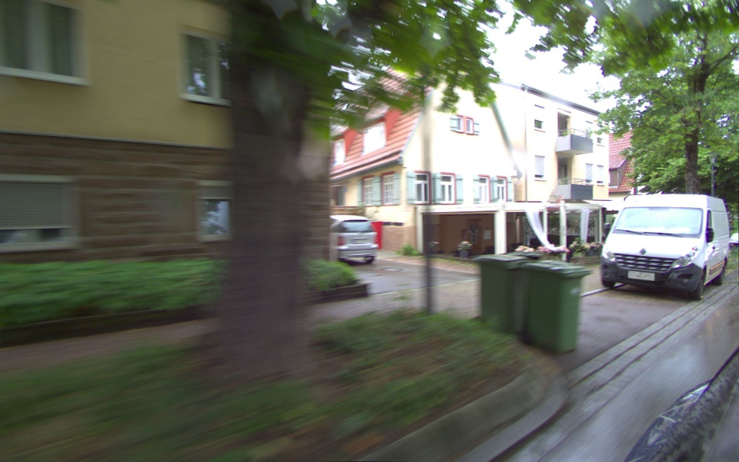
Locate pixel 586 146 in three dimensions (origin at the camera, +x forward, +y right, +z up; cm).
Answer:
(2319, 1343, 471)

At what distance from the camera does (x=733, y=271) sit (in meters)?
12.2

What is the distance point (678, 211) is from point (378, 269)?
25.4 feet

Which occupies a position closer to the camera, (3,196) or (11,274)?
(11,274)

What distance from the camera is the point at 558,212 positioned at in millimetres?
18805

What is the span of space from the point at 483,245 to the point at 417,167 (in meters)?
5.04

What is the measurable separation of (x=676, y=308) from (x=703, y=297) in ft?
6.39

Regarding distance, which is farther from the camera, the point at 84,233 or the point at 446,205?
the point at 446,205

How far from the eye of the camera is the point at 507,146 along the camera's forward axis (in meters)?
20.1

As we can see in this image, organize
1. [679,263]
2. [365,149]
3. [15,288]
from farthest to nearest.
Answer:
1. [365,149]
2. [679,263]
3. [15,288]

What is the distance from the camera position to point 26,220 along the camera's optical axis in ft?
20.5

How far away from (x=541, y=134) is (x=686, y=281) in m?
15.5

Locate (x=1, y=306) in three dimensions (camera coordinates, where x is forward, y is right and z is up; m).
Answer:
(4.41, -4.19, -0.89)

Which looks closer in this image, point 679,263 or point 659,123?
point 679,263

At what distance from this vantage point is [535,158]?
71.5 feet

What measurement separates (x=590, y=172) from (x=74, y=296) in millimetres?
29133

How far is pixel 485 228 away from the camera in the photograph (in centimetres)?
1828

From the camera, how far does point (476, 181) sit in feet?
60.8

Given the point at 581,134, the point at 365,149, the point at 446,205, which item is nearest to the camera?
the point at 446,205

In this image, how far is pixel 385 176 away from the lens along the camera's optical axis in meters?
17.2

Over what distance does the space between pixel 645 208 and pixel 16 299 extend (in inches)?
534

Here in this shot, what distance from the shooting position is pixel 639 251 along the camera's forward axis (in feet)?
29.1

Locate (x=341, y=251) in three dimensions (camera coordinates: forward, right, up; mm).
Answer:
(12048, -730, -747)
